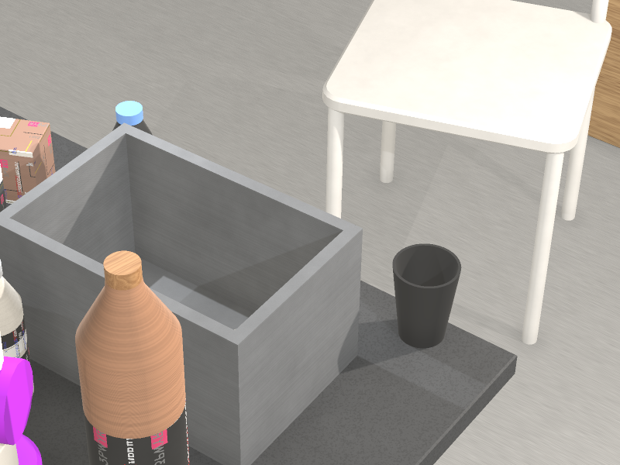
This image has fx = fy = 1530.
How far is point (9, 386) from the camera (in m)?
1.316
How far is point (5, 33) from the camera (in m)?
3.576
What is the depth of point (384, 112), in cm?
255.8
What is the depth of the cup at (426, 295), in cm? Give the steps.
True size ≈ 10.8 cm
Endpoints: (426, 243), (426, 347)
Size in pixels = 347 - 243 = 104 px
Distance = focal length × true size / size in pixels = 1530 × 10.8 / 104 = 158.9 cm
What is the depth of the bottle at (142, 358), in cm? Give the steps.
True size ≈ 8.6 cm
Endpoints: (78, 362), (183, 356)
Size in pixels = √((183 - 78)² + (362 - 356)²) = 105 px
Distance = focal length × true size / size in pixels = 1530 × 8.6 / 105 = 125.3 cm
